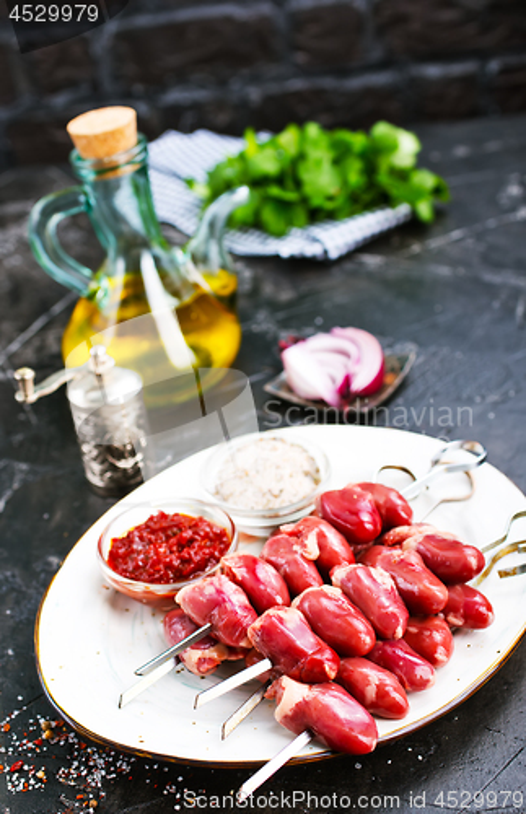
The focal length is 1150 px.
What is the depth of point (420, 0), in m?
1.214
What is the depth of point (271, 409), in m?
0.755
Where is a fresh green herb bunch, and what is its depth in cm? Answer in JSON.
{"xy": [324, 178], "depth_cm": 92.2}
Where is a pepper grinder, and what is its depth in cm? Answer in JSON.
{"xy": [101, 419], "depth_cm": 66.2}
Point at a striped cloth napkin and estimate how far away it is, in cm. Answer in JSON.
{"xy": [248, 241], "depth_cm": 96.4}
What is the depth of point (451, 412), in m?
0.737
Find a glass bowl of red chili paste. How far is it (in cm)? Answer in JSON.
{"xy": [165, 547], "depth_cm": 59.6}
